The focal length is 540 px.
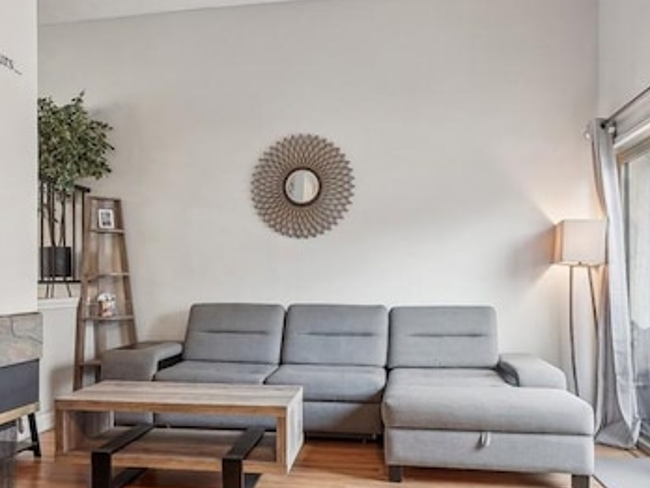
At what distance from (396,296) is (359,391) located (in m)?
1.01

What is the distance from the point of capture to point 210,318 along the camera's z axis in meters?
3.99

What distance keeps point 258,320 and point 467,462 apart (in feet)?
6.06

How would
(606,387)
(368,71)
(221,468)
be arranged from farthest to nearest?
(368,71) → (606,387) → (221,468)

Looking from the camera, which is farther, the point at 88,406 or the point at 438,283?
the point at 438,283

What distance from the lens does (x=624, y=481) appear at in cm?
275

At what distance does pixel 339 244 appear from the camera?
4145 mm

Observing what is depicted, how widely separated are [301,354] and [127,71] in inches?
106

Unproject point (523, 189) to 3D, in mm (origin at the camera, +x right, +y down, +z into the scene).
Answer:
(1425, -375, 4036)

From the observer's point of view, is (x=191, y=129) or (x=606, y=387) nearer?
(x=606, y=387)

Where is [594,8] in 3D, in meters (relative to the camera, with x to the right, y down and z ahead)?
(1.87, -1.62, 4.04)

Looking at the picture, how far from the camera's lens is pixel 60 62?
4.53 m

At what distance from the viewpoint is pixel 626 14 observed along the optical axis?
3562 mm

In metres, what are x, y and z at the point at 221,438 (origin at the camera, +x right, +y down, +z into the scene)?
(-0.56, 1.05, 2.81)

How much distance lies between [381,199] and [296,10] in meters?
1.60

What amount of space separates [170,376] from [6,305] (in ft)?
6.66

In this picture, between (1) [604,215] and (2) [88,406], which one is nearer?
(2) [88,406]

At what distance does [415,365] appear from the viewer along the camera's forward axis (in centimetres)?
369

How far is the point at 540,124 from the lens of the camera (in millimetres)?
4048

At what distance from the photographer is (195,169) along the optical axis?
4.35 m

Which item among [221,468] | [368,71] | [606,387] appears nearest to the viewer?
[221,468]

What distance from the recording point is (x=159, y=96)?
14.5 feet

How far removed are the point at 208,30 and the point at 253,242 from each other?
5.63ft
